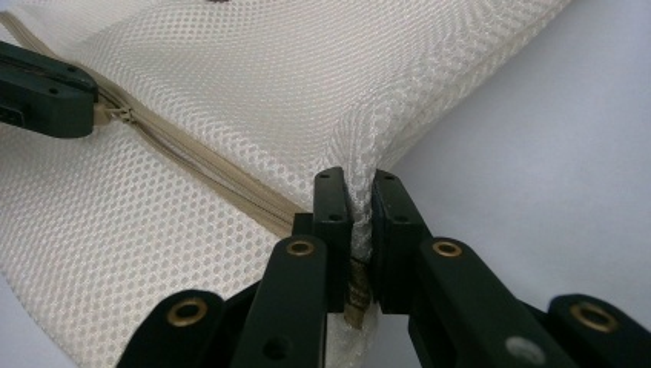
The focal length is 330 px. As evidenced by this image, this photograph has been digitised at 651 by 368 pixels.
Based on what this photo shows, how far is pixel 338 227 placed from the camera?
0.260 ft

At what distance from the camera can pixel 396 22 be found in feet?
0.607

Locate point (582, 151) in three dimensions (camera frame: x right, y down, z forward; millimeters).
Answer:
(106, -14, 135)

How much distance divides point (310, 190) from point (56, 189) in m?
0.134

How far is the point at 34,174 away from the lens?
16.9 centimetres

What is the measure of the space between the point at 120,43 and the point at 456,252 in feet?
0.709

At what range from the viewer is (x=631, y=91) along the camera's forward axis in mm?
144

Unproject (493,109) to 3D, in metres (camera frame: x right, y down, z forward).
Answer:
(0.077, -0.035, 0.152)

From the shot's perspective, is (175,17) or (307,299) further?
(175,17)

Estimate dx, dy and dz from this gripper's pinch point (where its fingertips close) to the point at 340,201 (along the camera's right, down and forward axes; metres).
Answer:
(-0.005, -0.004, -0.024)

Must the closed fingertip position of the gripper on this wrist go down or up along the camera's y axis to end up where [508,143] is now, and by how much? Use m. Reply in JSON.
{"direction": "up", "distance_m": 0.026}

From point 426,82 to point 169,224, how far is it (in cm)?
11.4

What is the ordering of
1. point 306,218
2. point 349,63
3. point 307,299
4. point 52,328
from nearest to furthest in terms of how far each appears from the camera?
point 307,299 < point 306,218 < point 52,328 < point 349,63

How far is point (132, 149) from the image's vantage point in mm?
161

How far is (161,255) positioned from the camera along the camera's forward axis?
131mm

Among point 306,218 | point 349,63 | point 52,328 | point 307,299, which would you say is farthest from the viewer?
point 349,63

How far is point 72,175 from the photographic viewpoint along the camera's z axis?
16.4 cm

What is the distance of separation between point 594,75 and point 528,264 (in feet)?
0.323

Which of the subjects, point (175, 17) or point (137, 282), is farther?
point (175, 17)

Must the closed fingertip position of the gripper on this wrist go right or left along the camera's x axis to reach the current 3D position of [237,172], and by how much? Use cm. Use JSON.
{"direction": "left", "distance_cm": 4.5}

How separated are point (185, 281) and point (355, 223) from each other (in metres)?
0.072

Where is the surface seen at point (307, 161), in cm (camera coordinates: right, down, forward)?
(-0.7, -1.0, 13.9)

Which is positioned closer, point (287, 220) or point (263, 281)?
point (263, 281)

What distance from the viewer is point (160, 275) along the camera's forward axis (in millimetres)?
127

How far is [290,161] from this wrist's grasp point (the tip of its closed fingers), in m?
0.037

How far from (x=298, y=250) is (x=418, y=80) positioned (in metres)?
0.077

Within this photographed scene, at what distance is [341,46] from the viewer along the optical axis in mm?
186
